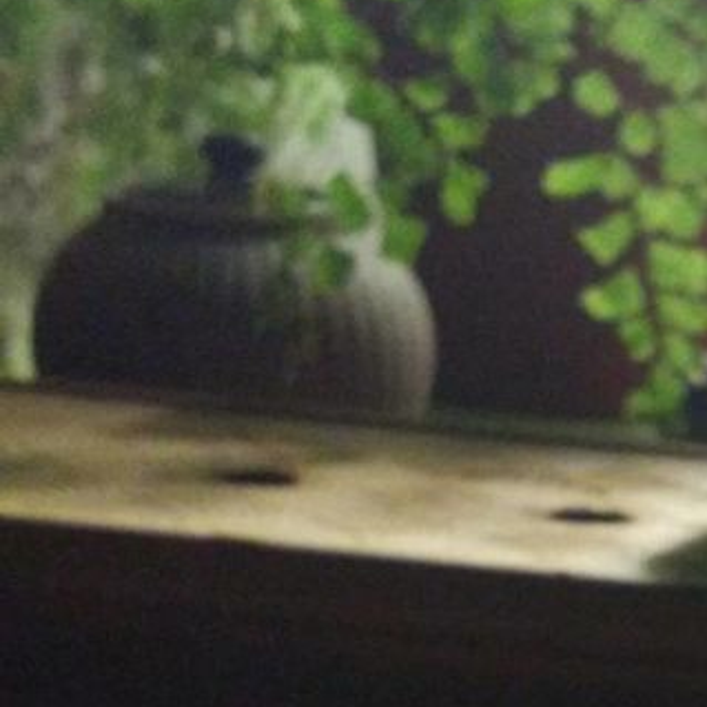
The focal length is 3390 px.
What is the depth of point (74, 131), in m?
0.770
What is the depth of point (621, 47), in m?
0.684
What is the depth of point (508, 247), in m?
0.761
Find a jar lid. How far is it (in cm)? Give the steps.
Pixel: (213, 196)
Endpoints: (111, 202), (291, 216)
Apparent size = sqrt((291 - 111)^2 + (216 - 202)^2) = 181 px
Actual size ≈ 3.8 cm
Depth = focal length * actual size / apparent size = 3390 * 3.8 / 181 = 71.2 cm
